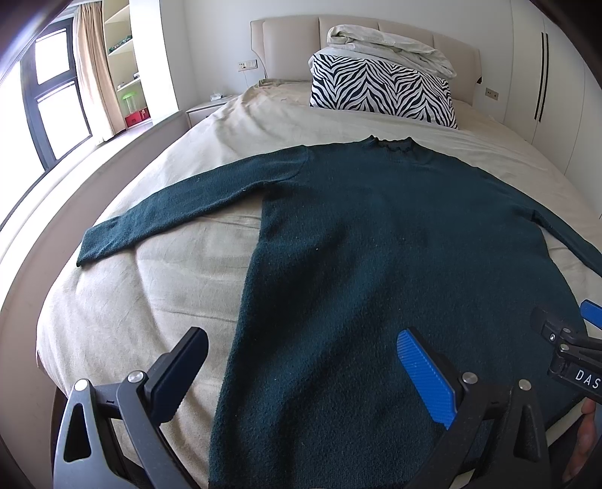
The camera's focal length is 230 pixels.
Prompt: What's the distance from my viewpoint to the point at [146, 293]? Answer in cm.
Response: The camera is 21.5 centimetres from the point at [146, 293].

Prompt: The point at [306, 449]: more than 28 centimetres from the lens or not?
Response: no

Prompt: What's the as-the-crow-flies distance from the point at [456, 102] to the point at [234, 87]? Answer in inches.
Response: Around 71.0 inches.

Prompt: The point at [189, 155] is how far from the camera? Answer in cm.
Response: Its depth is about 45.1 centimetres.

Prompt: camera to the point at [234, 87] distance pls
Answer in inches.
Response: Approximately 61.2 inches.

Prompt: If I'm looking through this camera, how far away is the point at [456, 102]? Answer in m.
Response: Somewhere near 1.065 metres.

